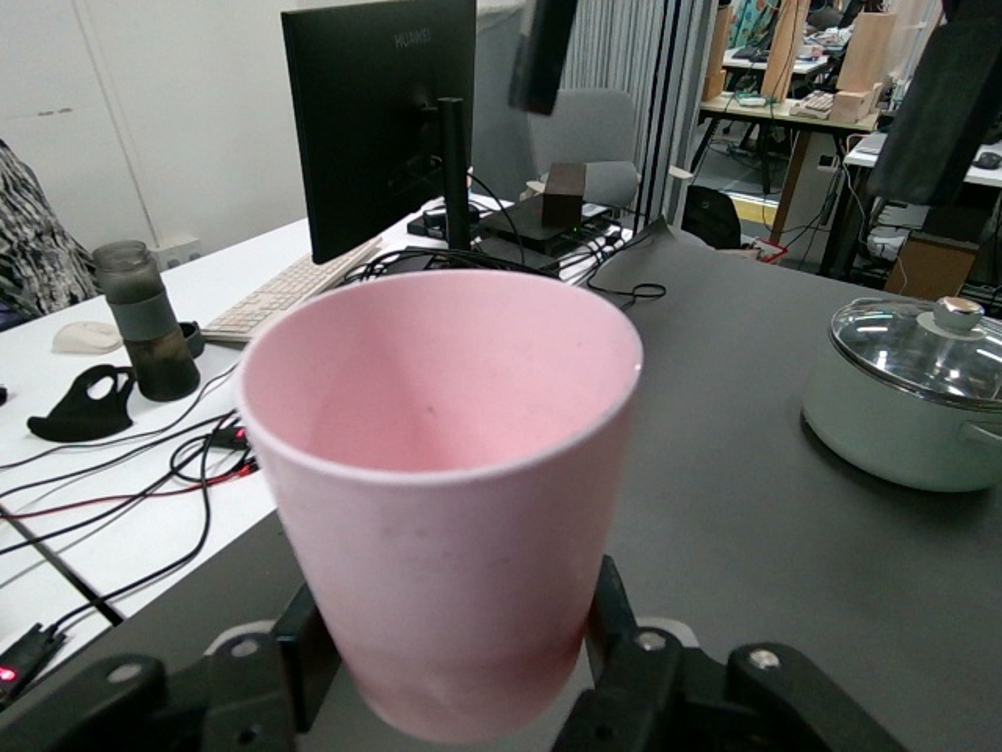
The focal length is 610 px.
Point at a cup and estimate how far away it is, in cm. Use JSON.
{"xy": [436, 415], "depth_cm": 14.3}
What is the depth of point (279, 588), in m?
0.598
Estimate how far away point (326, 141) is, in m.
0.799
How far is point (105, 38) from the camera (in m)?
1.866
